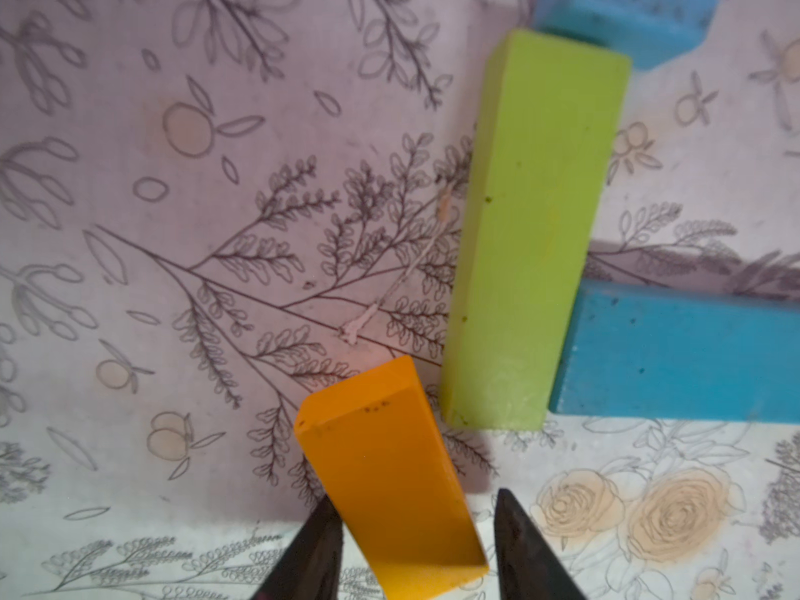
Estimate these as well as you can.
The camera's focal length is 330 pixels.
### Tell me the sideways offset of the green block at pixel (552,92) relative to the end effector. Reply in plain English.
It's 2 cm right.

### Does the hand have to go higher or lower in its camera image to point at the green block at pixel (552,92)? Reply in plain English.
Camera frame says up.

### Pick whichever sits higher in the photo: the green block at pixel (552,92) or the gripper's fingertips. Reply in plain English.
In the photo, the green block at pixel (552,92) appears higher than the gripper's fingertips.

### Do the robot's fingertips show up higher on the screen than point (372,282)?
No.

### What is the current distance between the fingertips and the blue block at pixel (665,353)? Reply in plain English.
7 cm in a straight line.

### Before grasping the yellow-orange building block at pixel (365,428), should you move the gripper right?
no

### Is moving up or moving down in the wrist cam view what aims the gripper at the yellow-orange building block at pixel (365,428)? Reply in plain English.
Up.

